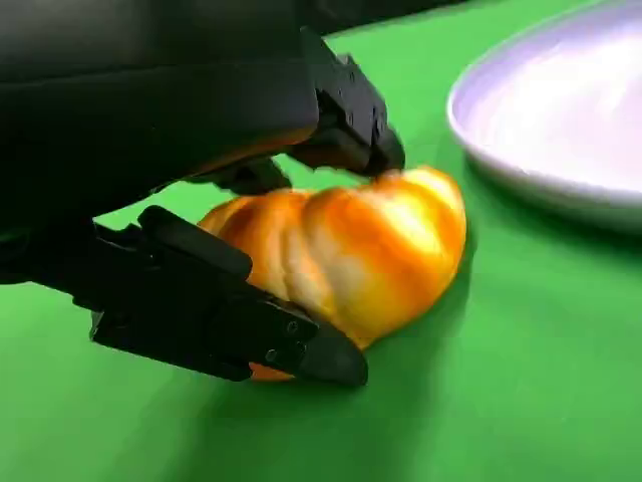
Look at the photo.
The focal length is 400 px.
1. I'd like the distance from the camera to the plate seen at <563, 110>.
188 millimeters.
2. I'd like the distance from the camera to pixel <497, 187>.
167 millimeters.
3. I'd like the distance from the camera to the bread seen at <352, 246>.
111 millimeters.
